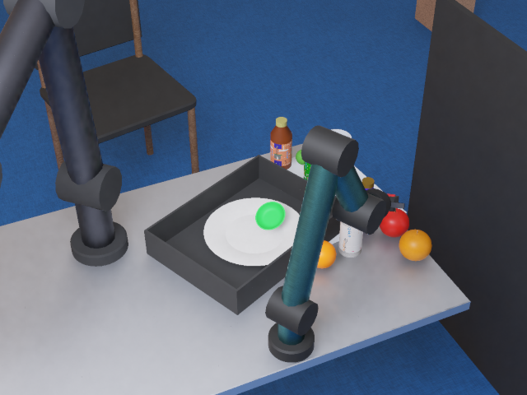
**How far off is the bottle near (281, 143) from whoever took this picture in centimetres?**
Estimated at 222 centimeters.

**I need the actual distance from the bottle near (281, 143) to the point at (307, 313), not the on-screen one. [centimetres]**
Approximately 64 centimeters.

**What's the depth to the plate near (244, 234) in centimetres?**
206 centimeters.

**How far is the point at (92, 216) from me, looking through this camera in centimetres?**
192 centimeters, roughly.

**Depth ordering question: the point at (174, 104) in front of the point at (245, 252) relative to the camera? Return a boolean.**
false

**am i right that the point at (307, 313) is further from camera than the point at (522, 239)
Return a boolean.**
false

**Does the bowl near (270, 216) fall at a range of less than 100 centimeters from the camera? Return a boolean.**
false

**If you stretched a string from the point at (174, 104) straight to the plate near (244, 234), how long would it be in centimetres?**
About 100 centimeters.

